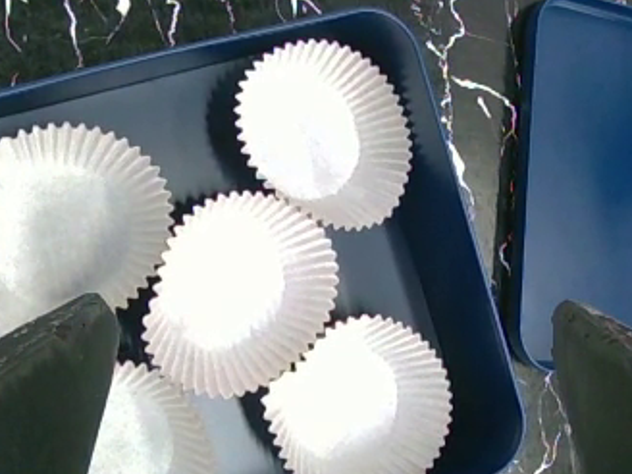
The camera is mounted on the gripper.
### Give me the depth of pixel (x=525, y=10). Use meters.
~0.360 metres

### Is the gap between the camera and the blue box seen at (x=471, y=303) smaller than 0.16 metres? True or false?
False

### How far off is pixel (x=305, y=351) from whoever took this picture (meters)?
~0.285 metres

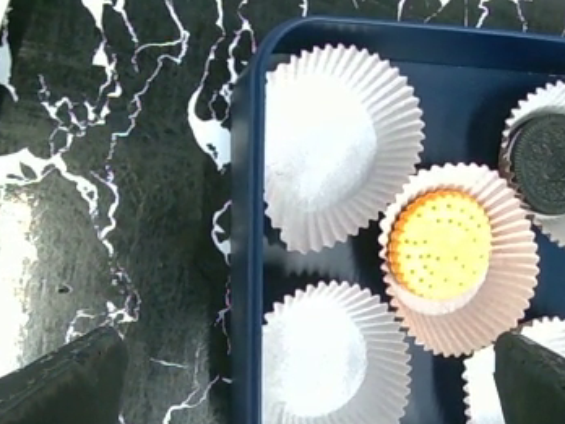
### Give me the depth of the blue box seen at (x=458, y=38). Use meters.
~0.238 metres

### Is the gap between the camera and pixel (x=375, y=350) smaller than 0.4 metres? True or false?
True

### How far off is pixel (x=77, y=124) from whoever took this picture (meters)?
~0.257 metres

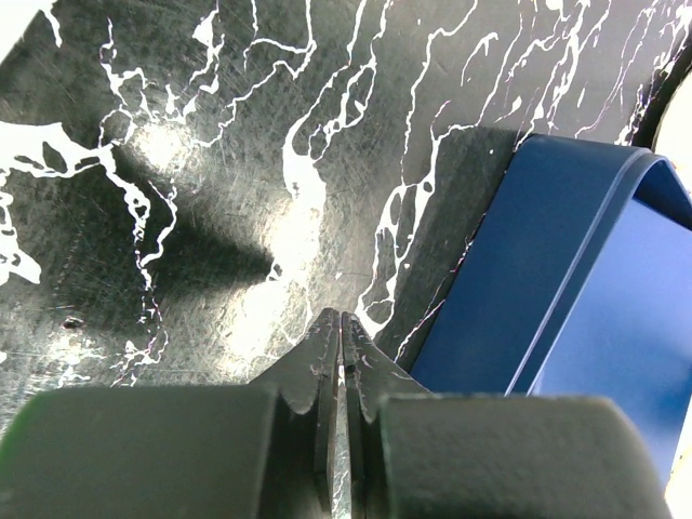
### Give me the depth of the box seen at (x=519, y=249). Use meters.
~0.202 metres

### Is the gap between the camera and pixel (x=277, y=42) smaller than 0.06 metres? True or false?
False

### How far off is pixel (x=466, y=393) from whoever took this picture (meters)?
~0.205 metres

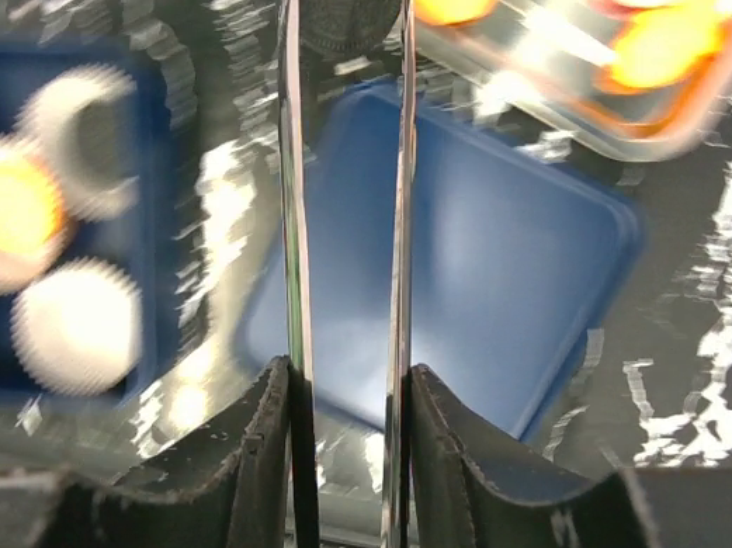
### Give me the depth of the dark cookie seen at (x=351, y=0). Use meters.
~0.193 metres

### Is the gap between the camera and pixel (x=28, y=451) smaller than 0.25 metres? True or false?
False

### How far off is pixel (x=30, y=287) from whoever took this picture (meters)?
~0.310 metres

